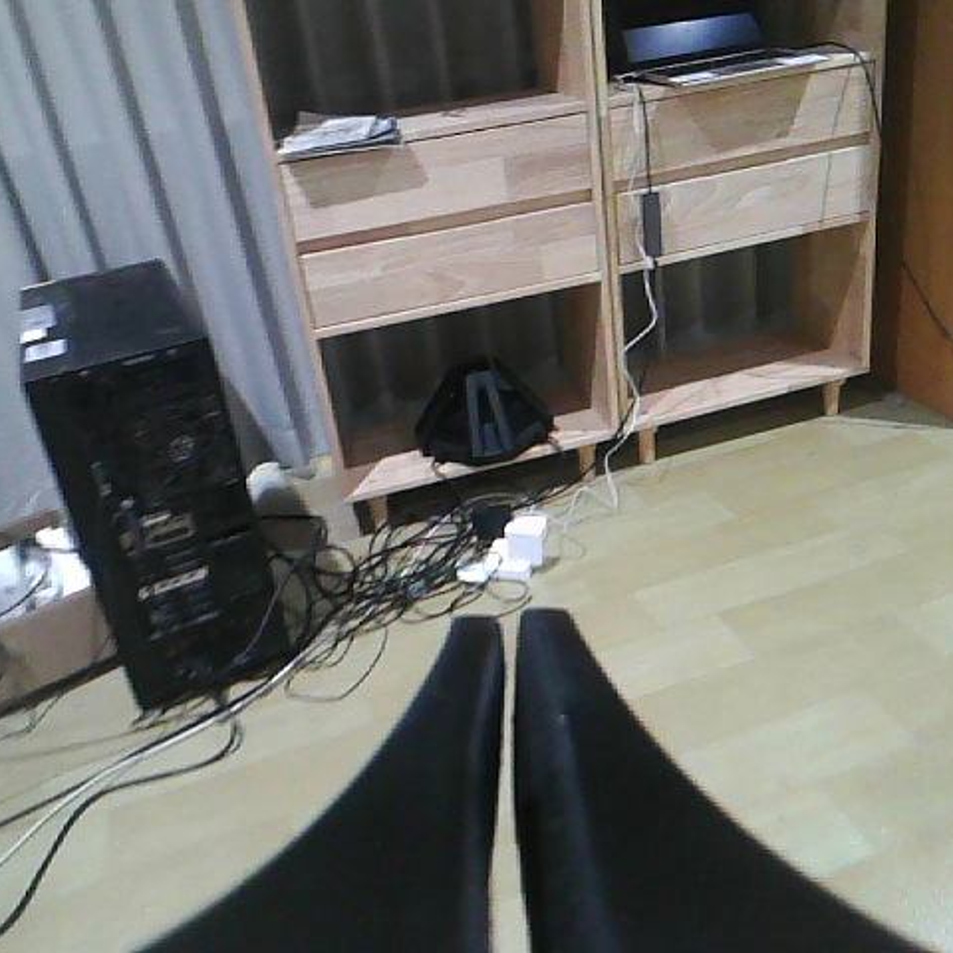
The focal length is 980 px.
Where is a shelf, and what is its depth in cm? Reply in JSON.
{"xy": [443, 221], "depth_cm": 174.9}
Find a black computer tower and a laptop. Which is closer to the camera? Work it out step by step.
Black computer tower: pixel (147, 479), depth ≈ 143.2 cm
Laptop: pixel (701, 44), depth ≈ 194.2 cm
Compare the depths: 143.2 < 194.2
Closer: black computer tower
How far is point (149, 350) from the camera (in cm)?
136.8
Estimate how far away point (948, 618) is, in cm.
154.8
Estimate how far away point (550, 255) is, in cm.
182.9
